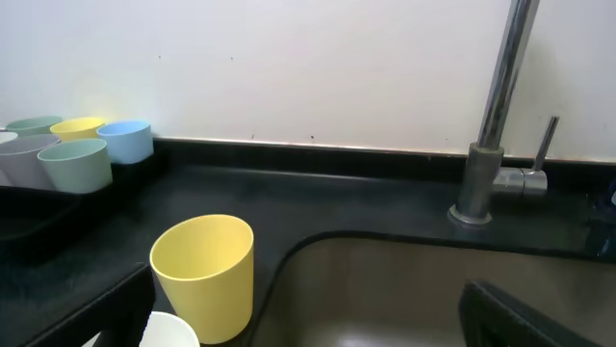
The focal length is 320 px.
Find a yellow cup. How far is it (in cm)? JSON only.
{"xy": [202, 261], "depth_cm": 27.4}
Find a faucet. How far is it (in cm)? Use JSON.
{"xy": [488, 178], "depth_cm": 35.1}
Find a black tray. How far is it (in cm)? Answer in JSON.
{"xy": [52, 231], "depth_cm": 34.1}
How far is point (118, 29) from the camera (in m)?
0.472
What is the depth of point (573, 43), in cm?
38.0
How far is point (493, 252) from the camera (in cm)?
34.7
